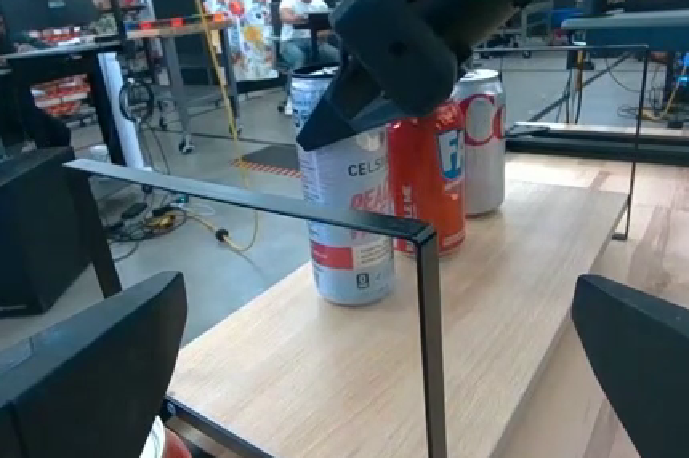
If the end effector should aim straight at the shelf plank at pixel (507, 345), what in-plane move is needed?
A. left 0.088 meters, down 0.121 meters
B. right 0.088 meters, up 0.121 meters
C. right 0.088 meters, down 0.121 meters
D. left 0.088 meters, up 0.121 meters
C. right 0.088 meters, down 0.121 meters
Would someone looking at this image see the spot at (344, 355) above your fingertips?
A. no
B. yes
A. no
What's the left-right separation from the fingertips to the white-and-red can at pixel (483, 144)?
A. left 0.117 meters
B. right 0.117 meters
B. right 0.117 meters
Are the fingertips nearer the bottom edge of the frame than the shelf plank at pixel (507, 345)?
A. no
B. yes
A. no
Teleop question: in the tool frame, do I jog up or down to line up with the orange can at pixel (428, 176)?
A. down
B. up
A. down
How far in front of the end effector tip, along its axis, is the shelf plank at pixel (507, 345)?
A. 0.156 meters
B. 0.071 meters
A. 0.156 meters
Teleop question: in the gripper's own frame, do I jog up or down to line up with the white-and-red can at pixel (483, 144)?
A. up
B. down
B. down
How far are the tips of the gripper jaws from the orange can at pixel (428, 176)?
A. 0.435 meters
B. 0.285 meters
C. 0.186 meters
B. 0.285 meters
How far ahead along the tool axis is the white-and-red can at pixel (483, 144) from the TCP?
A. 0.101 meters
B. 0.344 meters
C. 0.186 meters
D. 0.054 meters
B. 0.344 meters
